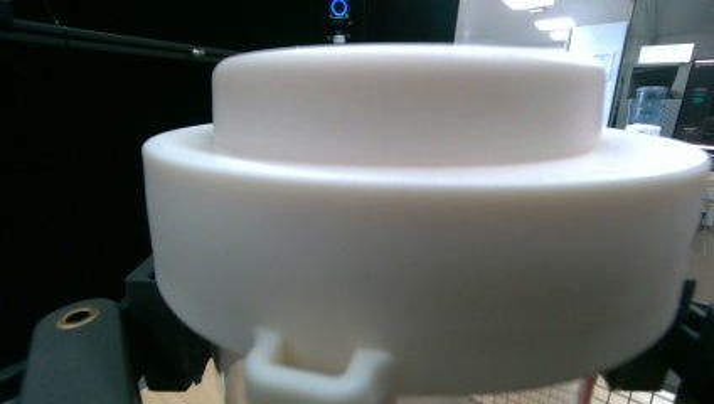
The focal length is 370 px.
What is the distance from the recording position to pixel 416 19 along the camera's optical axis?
4.256ft

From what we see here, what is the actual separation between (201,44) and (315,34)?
1.418ft

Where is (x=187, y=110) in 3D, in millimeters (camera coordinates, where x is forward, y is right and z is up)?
(1003, -464, 252)

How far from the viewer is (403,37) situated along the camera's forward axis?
1.323 m

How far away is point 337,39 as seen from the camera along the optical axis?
1.317m

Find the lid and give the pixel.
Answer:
(421,209)

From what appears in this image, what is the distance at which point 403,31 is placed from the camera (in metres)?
1.317

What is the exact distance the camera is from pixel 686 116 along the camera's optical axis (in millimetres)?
1500

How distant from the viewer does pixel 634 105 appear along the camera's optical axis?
13.580 ft

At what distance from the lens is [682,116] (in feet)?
4.953

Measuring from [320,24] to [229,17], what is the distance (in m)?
0.361

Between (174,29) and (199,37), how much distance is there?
0.066 metres

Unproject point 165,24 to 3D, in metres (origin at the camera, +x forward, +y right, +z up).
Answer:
(0.893, -0.468, 0.436)

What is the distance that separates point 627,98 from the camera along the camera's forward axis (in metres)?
4.215

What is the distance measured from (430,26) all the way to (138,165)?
1.043 meters
